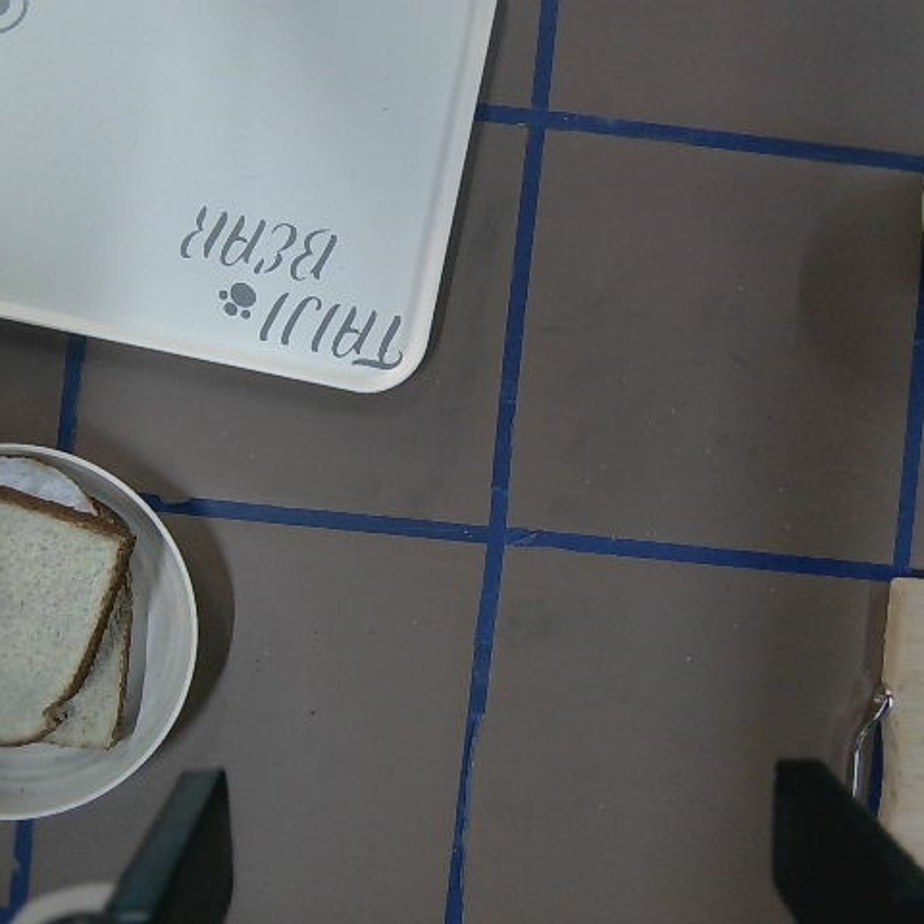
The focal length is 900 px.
Q1. Left/right offset of the bread at <8, 582> with respect to the end effector, in meters?
A1. Left: 0.227 metres.

Q2. How far ahead, along the approach direction, is the plate at <29, 780> from the gripper fingers, in meters?
A2. ~0.316 metres.

Q3. Given the gripper's current pointing direction, how far ahead of the fingertips is the bread at <8, 582>, in meters?
A3. ~0.292 metres.

Q4. How far should the hand move laterally to line up with the plate at <29, 780>, in meters?
A4. Left: 0.233 metres.

